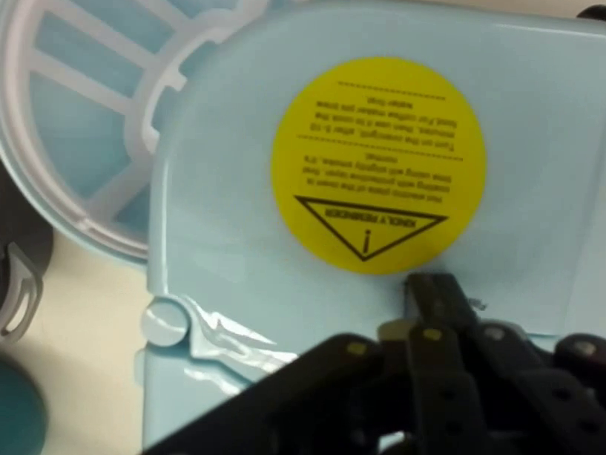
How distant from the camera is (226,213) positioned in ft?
0.550

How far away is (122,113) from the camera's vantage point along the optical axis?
0.212m

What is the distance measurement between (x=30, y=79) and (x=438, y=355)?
154 millimetres

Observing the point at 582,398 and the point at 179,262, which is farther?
the point at 179,262

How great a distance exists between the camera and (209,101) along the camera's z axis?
16.2 cm

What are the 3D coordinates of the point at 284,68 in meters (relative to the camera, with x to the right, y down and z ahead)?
(-0.005, -0.046, 0.159)

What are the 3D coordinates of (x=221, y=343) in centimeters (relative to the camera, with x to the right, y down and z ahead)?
(-2.6, 3.7, 17.6)

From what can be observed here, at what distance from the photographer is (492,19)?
0.156 meters

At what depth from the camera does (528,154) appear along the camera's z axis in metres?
0.163

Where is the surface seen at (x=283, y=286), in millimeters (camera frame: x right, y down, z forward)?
(-6, 19, 171)

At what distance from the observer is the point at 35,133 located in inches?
7.28

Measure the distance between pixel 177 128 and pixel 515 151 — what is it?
0.101m

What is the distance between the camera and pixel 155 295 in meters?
0.175

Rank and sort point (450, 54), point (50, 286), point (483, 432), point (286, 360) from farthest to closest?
point (50, 286)
point (286, 360)
point (450, 54)
point (483, 432)

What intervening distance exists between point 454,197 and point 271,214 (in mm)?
56

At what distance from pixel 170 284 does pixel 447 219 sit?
89mm

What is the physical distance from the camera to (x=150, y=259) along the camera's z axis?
175 mm

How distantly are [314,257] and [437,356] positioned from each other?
62mm

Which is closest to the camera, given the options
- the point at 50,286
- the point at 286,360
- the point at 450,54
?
the point at 450,54

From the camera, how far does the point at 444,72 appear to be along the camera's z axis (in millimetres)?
158

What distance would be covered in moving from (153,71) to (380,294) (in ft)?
0.401

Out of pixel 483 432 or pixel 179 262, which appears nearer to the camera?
pixel 483 432

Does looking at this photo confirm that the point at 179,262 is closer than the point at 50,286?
Yes
